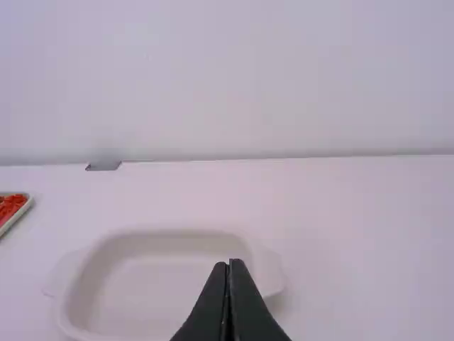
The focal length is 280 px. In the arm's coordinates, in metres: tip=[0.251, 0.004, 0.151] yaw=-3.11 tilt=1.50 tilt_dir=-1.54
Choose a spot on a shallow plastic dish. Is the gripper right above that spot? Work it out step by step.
Shallow plastic dish: pixel (135, 287)
Spot straight below the gripper: below the image
Error right in the image: about -0.110 m
Error up in the image: about 0.145 m
Image right, in the arm's axes = (cos(yaw), sin(yaw)) = (cos(-3.11), sin(-3.11)) = (-1.000, -0.032)
Image up, in the arm's axes = (-sin(yaw), cos(yaw)) = (0.032, -1.000)
Move = error right * image right + error up * image up = -0.110 * (-1.000, -0.032) + 0.145 * (0.032, -1.000) = (0.115, -0.141) m
New position = tip + move = (0.251, 0.004) + (0.115, -0.141) = (0.366, -0.137) m
Distance to move = sqrt(0.115^2 + (-0.141)^2) = 0.182 m
Lined up (within 0.02 m)? 0.182 >= 0.02, so no
